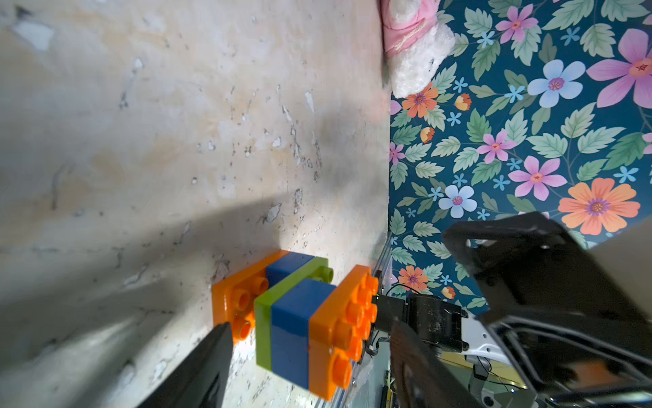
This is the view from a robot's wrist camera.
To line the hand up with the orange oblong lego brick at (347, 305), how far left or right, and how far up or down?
Right 0.6 inches and up 0.0 inches
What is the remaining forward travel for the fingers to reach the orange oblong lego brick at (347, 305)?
Around 0.5 inches
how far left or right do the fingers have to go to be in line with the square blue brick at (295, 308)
Left 0.3 inches
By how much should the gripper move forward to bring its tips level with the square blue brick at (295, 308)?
Around 0.3 inches
